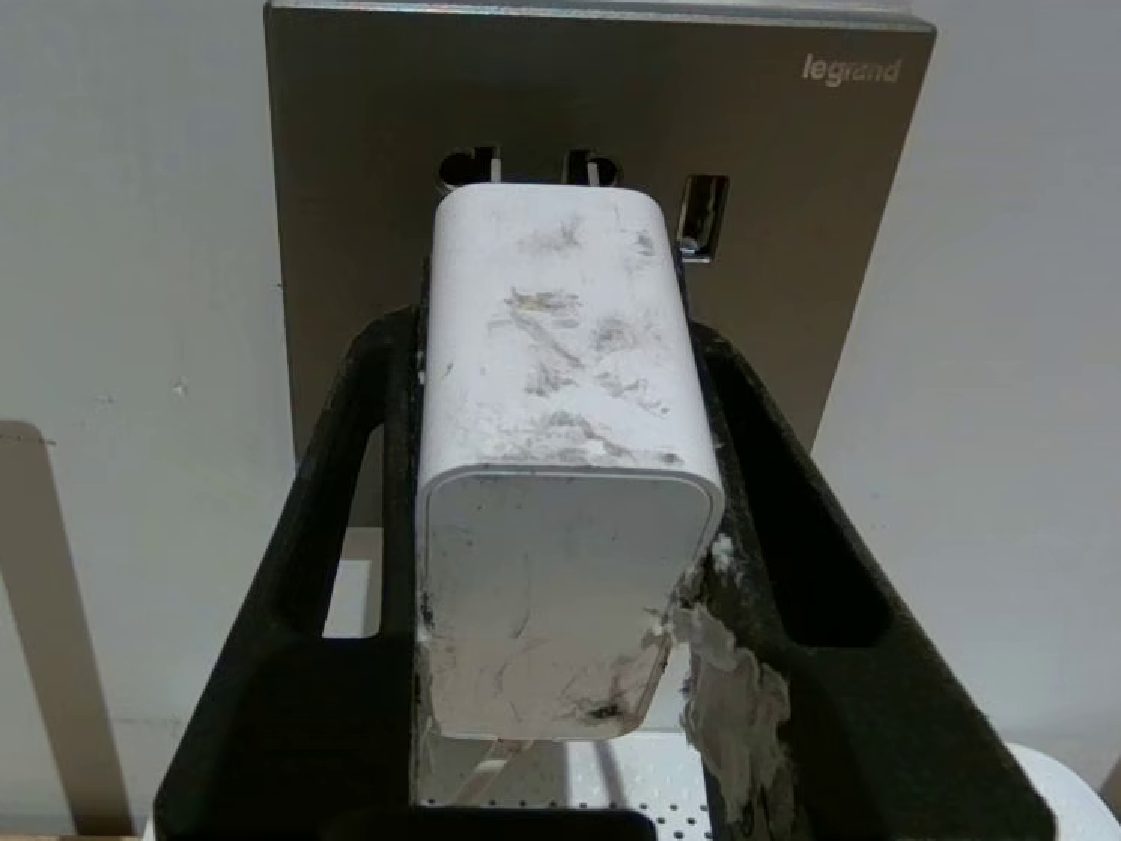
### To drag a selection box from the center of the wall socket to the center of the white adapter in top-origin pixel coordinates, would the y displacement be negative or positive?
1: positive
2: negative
1

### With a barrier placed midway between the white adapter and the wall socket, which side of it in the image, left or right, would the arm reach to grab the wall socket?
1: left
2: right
2

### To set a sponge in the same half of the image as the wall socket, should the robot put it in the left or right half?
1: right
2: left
1

